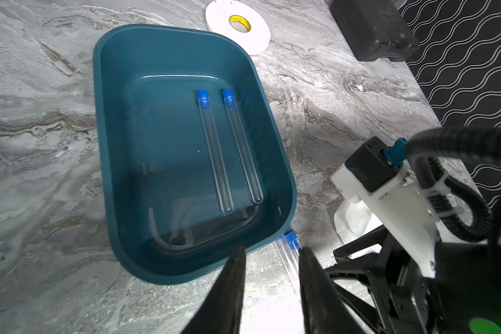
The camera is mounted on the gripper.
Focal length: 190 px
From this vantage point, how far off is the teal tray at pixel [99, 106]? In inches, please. approx. 6.4 inches
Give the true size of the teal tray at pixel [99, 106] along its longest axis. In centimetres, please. approx. 24.5 centimetres
